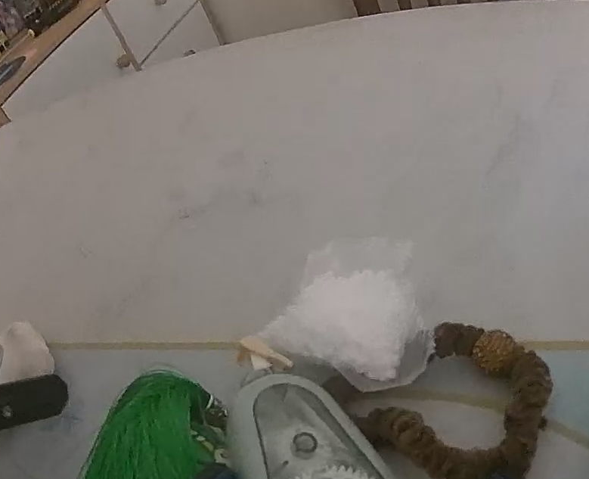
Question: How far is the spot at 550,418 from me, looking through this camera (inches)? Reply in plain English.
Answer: Along the camera's viewing axis, the spot at 550,418 is 6.3 inches out.

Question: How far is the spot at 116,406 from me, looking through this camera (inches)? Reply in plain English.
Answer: Along the camera's viewing axis, the spot at 116,406 is 7.1 inches out.

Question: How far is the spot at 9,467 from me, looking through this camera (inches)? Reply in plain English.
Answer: Along the camera's viewing axis, the spot at 9,467 is 9.3 inches out.

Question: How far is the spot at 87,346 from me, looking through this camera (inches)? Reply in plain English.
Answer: Along the camera's viewing axis, the spot at 87,346 is 10.7 inches out.

